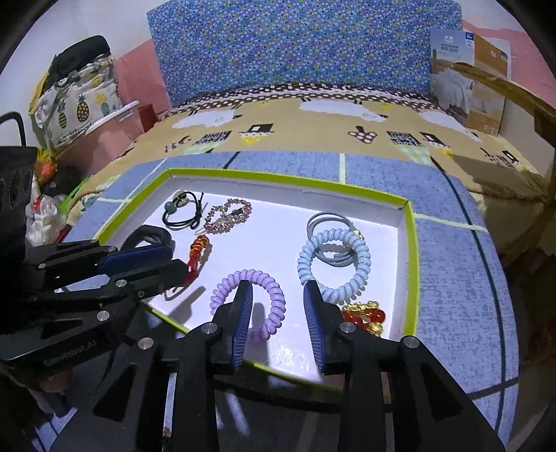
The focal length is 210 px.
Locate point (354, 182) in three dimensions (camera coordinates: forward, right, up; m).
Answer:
(0.228, 0.088, 0.059)

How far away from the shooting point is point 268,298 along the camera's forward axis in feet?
0.48

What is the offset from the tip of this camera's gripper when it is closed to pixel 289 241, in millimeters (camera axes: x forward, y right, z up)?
(52, 10, 30)

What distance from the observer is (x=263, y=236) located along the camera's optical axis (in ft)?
0.62

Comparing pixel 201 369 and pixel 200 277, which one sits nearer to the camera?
pixel 201 369

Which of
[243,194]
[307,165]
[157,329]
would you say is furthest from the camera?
[307,165]

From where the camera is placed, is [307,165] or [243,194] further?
[307,165]

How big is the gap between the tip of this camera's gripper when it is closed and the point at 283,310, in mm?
16

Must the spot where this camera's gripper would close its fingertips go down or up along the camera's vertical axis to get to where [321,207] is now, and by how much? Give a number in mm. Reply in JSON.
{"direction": "up", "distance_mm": 61}

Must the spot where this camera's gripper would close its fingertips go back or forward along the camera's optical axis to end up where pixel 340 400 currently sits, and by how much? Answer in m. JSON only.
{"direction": "back", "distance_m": 0.036}

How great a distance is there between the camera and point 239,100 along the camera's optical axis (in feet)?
3.02

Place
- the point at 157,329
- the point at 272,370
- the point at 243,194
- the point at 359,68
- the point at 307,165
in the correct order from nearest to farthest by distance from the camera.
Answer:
the point at 272,370, the point at 157,329, the point at 243,194, the point at 307,165, the point at 359,68

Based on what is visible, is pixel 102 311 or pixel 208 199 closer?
pixel 102 311

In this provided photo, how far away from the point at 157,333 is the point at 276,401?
0.10 metres

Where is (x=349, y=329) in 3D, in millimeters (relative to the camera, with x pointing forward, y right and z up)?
(76, 29, -38)

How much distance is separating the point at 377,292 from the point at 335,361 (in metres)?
0.09

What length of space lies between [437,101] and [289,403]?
55.62 inches

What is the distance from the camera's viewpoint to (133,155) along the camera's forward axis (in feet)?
1.98

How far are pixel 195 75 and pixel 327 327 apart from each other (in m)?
1.48

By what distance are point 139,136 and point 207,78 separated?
1.881 feet

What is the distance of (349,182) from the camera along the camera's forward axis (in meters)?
0.23

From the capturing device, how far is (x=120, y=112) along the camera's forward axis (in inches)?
28.47

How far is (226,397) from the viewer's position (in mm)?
100

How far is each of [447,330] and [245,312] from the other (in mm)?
141

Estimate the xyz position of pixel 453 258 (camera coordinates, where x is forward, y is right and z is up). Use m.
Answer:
(0.143, 0.159, -0.023)

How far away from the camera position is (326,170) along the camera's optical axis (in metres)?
0.25

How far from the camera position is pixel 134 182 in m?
0.31
